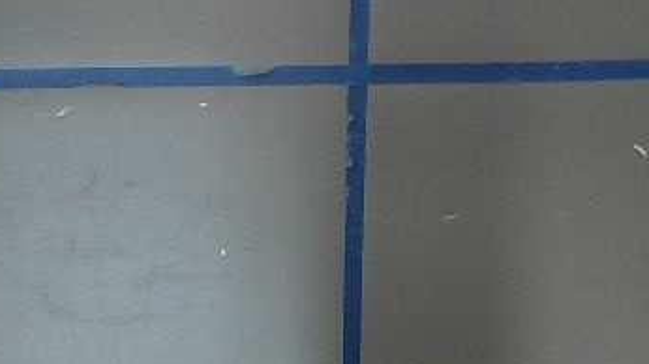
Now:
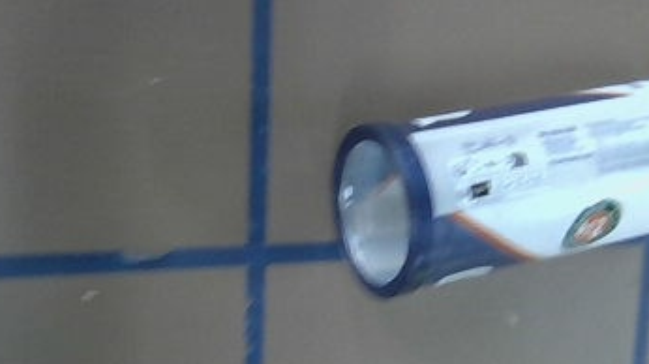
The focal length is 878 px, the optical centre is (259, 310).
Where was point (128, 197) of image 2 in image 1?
[238, 17]
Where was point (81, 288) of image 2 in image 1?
[196, 98]
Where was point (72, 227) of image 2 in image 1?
[188, 43]
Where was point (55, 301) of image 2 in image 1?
[174, 108]
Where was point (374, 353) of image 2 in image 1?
[477, 177]
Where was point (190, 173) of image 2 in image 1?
out of view
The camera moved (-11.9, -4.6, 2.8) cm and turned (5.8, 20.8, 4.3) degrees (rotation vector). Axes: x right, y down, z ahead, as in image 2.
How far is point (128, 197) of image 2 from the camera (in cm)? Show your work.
In image 1: (238, 17)
Lens distortion: small
With the camera's turn undone = (238, 17) rotated by (-5.8, -20.8, -4.3) degrees = (-114, 109)
Disparity in x = -114 - 128 = -242 px
Pixels from centre = -114 - 259 = -373 px
Depth = (focal length × move right - pixels from centre × move ahead) / disparity = (878 × (-11.9) - (-373) × 2.8) / (-242) = (-10448.2 - (-1044.4)) / (-242) = -9403.8 / (-242) = 38.9 cm
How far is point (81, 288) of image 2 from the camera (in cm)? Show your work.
In image 1: (196, 98)
Lens distortion: small
With the camera's turn undone = (196, 98) rotated by (-5.8, -20.8, -4.3) degrees = (-158, 193)
Disparity in x = -158 - 81 = -239 px
Pixels from centre = -158 - 259 = -417 px
Depth = (focal length × move right - pixels from centre × move ahead) / disparity = (878 × (-11.9) - (-417) × 2.8) / (-239) = (-10448.2 - (-1167.6)) / (-239) = -9280.6 / (-239) = 38.8 cm
